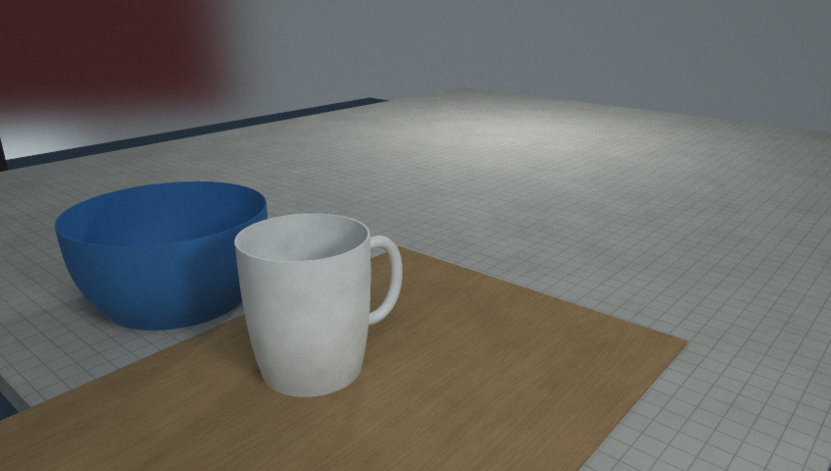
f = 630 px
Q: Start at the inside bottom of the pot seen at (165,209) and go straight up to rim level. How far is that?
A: around 89 mm
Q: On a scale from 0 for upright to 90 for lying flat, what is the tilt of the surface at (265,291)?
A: around 1 deg
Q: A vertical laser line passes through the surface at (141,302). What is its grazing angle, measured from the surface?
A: around 17 deg
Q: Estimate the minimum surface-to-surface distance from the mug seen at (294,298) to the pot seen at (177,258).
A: around 57 mm
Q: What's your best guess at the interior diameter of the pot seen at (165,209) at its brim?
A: around 184 mm
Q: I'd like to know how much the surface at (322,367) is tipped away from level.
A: around 81 deg
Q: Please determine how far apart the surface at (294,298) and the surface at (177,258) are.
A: around 147 mm
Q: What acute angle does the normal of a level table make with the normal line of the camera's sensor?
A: around 69 deg
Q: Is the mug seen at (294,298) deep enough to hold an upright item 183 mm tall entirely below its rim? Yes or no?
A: no
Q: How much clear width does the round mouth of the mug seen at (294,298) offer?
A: around 96 mm
